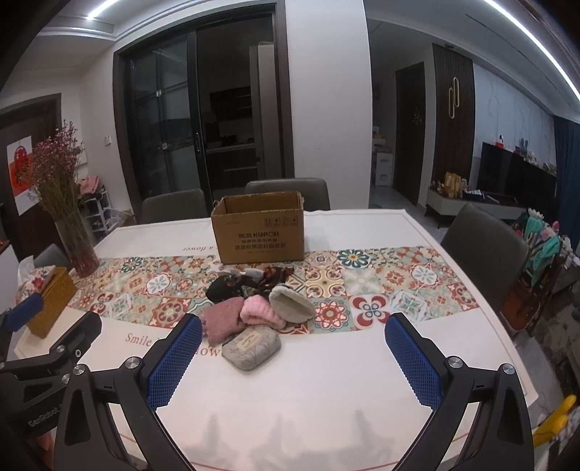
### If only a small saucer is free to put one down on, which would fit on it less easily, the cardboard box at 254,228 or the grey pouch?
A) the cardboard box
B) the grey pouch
A)

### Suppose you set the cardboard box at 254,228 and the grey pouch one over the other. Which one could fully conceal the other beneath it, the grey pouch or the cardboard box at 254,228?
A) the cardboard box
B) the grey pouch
A)

